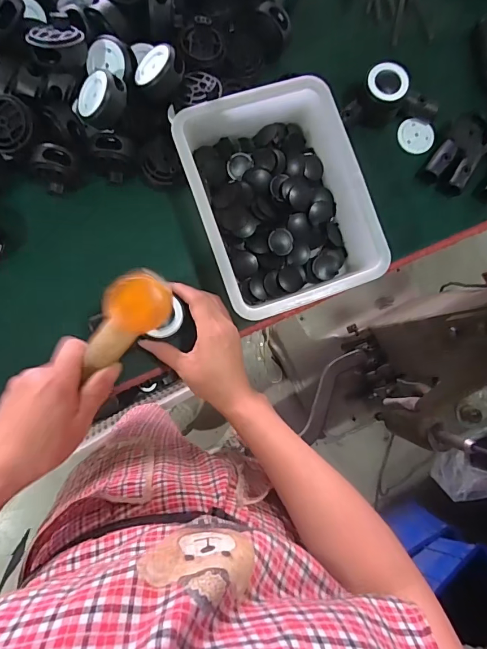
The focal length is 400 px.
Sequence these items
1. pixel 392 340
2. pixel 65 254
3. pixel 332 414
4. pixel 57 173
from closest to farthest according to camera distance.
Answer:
1. pixel 57 173
2. pixel 65 254
3. pixel 392 340
4. pixel 332 414

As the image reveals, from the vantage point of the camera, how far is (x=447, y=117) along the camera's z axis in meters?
0.498

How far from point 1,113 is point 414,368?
0.956m

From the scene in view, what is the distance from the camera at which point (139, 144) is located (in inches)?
18.04

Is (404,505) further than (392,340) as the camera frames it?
Yes

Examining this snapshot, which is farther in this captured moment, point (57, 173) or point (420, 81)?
point (420, 81)

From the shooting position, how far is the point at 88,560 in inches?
12.11

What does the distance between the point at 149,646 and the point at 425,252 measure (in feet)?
1.595

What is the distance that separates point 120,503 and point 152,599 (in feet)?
0.617

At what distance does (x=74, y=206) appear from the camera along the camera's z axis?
47.1cm

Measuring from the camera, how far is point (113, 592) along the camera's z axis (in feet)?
0.662

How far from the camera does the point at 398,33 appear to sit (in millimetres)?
517

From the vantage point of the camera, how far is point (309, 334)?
4.213ft

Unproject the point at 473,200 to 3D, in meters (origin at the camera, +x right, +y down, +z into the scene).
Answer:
(0.291, -0.157, 0.509)

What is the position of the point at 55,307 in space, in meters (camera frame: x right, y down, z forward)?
(-0.228, -0.020, 0.488)

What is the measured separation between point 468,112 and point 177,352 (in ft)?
1.483

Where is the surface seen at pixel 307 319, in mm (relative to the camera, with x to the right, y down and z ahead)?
(203, -15, 1274)

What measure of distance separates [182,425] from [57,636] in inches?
42.88

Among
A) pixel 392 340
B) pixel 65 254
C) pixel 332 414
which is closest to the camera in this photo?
pixel 65 254

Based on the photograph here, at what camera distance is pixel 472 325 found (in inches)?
26.56

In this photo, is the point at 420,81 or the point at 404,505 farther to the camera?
the point at 404,505

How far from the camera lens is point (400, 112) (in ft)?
1.631

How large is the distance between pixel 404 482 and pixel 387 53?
47.72 inches
